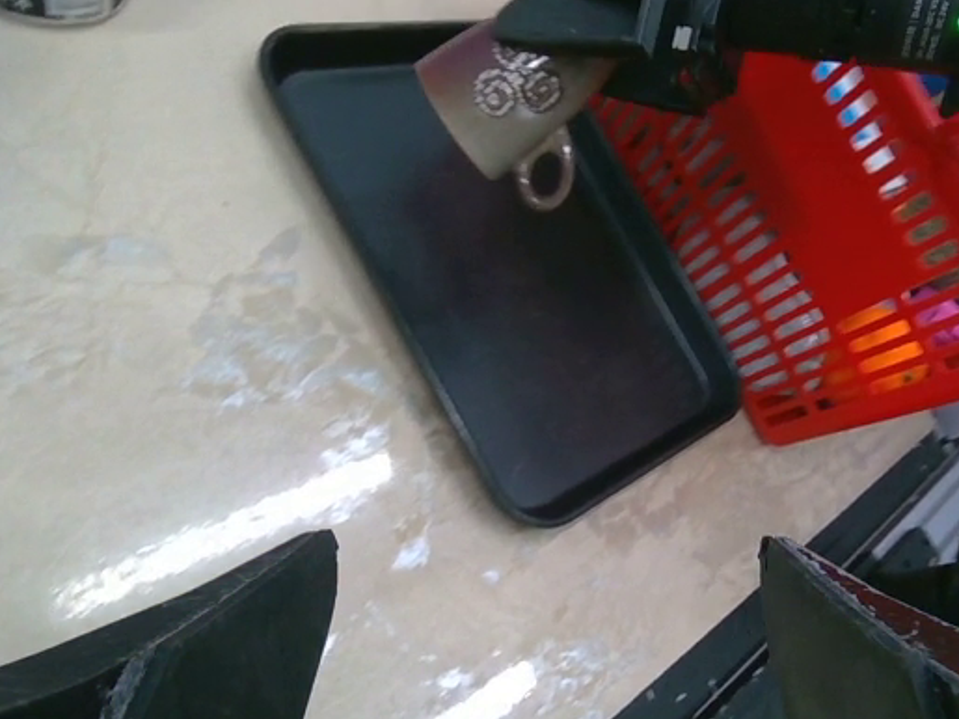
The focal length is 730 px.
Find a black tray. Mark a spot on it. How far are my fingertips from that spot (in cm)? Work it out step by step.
Where the fingertips would meet: pixel (545, 550), depth ≈ 14.8 cm
Black tray: pixel (563, 339), depth ≈ 49.8 cm
Ahead = object depth − fingertip depth = 49.8 − 14.8 = 35.0 cm
Right of the fingertips ≈ -0.7 cm
Down from the fingertips ≈ -8.6 cm
Distance = √(ahead² + right² + down²) = √(35.0² + (-0.7)² + (-8.6)²) = 36.0 cm
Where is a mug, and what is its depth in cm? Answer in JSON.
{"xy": [505, 103], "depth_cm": 34.4}
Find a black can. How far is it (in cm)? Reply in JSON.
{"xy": [41, 6], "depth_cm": 36.4}
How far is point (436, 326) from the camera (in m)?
0.45
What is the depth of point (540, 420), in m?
0.47
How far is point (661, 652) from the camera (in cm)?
45.8
